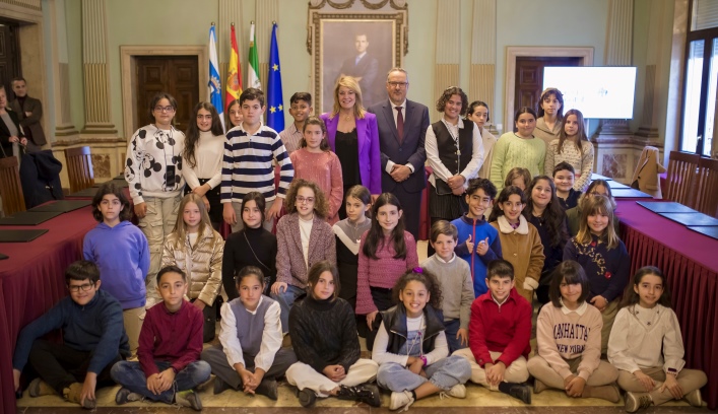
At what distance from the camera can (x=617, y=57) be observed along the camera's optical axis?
1001 centimetres

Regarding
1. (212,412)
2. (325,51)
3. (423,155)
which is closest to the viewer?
(212,412)

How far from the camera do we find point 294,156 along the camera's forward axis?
5234 mm

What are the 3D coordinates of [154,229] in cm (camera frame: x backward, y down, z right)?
(-522, 16, -140)

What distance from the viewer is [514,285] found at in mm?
4535

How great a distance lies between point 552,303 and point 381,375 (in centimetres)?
101

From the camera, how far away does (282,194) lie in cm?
505

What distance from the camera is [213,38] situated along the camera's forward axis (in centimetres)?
977

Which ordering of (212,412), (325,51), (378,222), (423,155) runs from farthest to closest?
(325,51) → (423,155) → (378,222) → (212,412)

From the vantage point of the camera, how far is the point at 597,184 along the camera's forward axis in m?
5.14

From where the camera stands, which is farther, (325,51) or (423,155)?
(325,51)

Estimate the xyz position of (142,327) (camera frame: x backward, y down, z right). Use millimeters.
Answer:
(-3922, 619, -1113)

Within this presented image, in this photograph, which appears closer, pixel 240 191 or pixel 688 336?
pixel 688 336

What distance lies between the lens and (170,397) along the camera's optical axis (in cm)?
387

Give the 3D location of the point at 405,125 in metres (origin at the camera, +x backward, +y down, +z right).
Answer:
(-5.46, -0.59, 0.33)

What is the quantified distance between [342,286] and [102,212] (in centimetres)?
153

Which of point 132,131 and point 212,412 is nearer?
point 212,412

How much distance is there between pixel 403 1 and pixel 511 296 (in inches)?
261

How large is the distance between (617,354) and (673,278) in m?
0.59

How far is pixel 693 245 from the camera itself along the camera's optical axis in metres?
4.34

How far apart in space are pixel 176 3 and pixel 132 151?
216 inches

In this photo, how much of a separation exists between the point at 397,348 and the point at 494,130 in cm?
654

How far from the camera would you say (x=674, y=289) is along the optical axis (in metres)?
4.22
